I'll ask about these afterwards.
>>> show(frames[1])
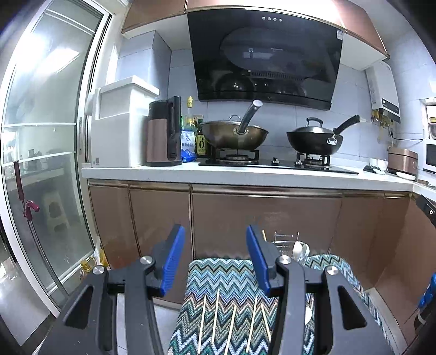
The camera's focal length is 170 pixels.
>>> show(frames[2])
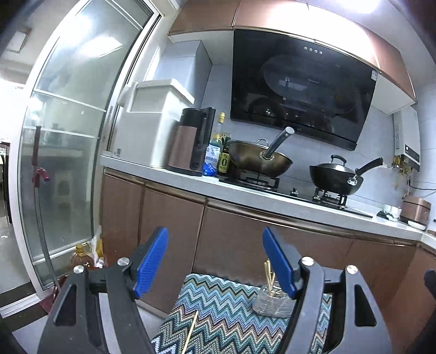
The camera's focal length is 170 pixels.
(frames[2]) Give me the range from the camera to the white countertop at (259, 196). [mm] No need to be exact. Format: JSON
{"estimate_mm": 501}
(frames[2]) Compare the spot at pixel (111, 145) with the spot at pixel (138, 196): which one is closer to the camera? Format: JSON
{"estimate": "spot at pixel (138, 196)"}
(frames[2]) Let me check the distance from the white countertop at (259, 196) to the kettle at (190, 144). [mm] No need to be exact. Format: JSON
{"estimate_mm": 309}
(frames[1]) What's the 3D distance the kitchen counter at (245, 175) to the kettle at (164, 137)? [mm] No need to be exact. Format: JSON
{"estimate_mm": 325}
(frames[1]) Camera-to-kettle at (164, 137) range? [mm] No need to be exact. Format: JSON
{"estimate_mm": 580}
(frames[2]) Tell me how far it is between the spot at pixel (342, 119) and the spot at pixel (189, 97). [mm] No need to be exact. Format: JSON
{"estimate_mm": 894}
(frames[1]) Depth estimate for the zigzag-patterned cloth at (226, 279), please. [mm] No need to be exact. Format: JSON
{"estimate_mm": 490}
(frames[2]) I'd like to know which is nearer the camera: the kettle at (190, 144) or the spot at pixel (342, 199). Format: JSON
{"estimate": "kettle at (190, 144)"}
